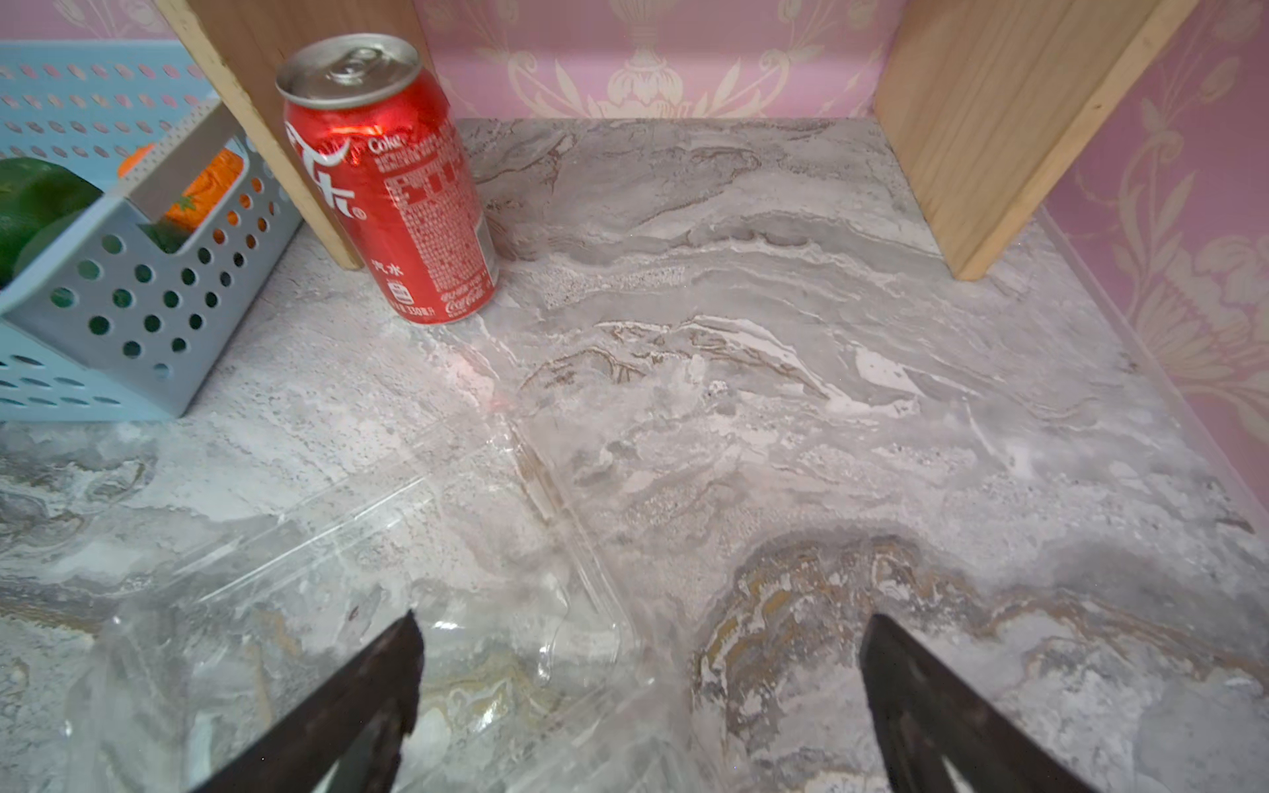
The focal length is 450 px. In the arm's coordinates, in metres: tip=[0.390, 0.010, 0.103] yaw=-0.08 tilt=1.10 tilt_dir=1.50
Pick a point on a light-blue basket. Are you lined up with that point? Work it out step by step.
Light-blue basket: at (121, 318)
Going straight down, the gripper lands at: (638, 686)
Offset right in the image ≈ -0.224 m
Offset up in the image ≈ 0.119 m
Image right, in the arm's axes = (cos(yaw), sin(yaw)) = (cos(-0.08), sin(-0.08)) = (0.997, -0.080)
Image up, in the arm's axes = (-sin(yaw), cos(yaw)) = (0.080, 0.997)
Move = offset right × image right + offset up × image up = -0.224 × (0.997, -0.080) + 0.119 × (0.080, 0.997) = (-0.214, 0.137) m
Goal = tip + move = (0.390, 0.010) + (-0.214, 0.137) = (0.176, 0.147) m
Distance to move = √((-0.214)² + 0.137²) = 0.254 m
Lined up (within 0.02 m)? 0.254 ≥ 0.02, so no
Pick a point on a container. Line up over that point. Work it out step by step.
Container: at (372, 133)
Going straight down, the gripper lands at: (638, 686)
Offset right in the image ≈ -0.105 m
Offset up in the image ≈ 0.164 m
Image right, in the arm's axes = (cos(yaw), sin(yaw)) = (cos(-0.08), sin(-0.08)) = (0.997, -0.080)
Image up, in the arm's axes = (-sin(yaw), cos(yaw)) = (0.080, 0.997)
Move = offset right × image right + offset up × image up = -0.105 × (0.997, -0.080) + 0.164 × (0.080, 0.997) = (-0.092, 0.172) m
Goal = tip + move = (0.390, 0.010) + (-0.092, 0.172) = (0.298, 0.182) m
Distance to move = √((-0.092)² + 0.172²) = 0.195 m
Lined up already (within 0.02 m)? 0.195 ≥ 0.02, so no
